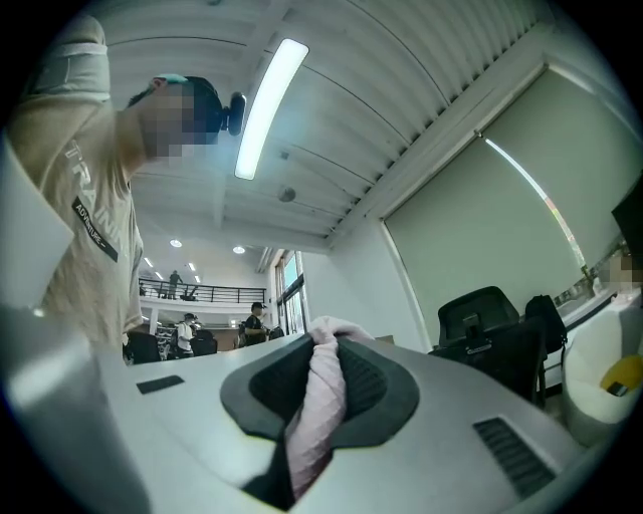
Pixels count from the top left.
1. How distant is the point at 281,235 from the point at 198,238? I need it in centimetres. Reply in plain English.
133 cm or so.
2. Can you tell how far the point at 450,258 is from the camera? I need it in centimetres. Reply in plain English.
Its depth is about 138 cm.
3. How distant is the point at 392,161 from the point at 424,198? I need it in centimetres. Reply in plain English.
roughly 65 cm
